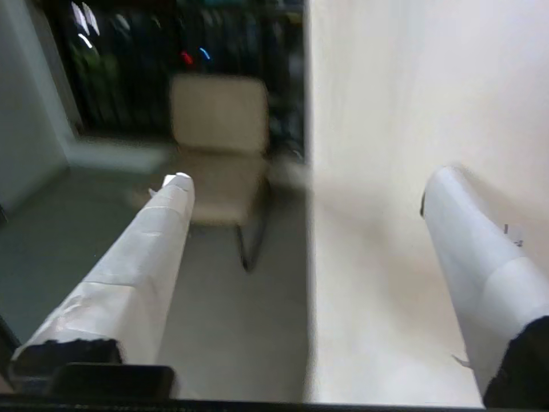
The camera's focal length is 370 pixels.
- What's the depth of the surface at (293, 21) in this frame? Roughly is fine.
- 1.9 meters
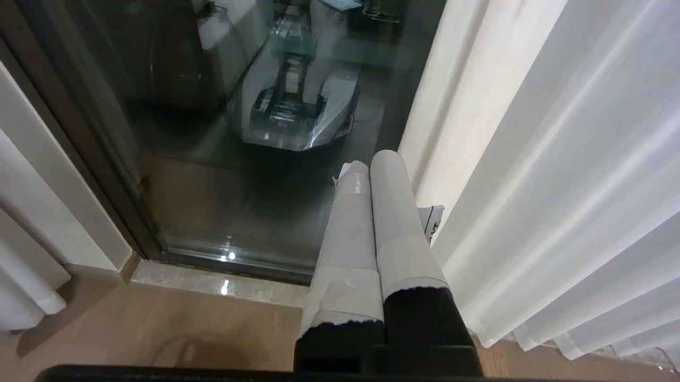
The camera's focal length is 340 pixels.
- What's the depth of the surface at (248, 236) in this frame? Roughly is fine.
- 1.1 meters
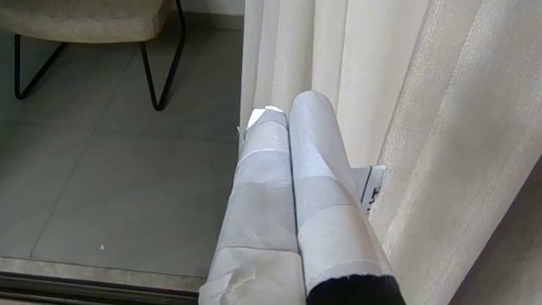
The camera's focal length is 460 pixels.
- What's the depth of the surface at (221, 65) in this frame? Roughly is fine.
- 2.1 meters
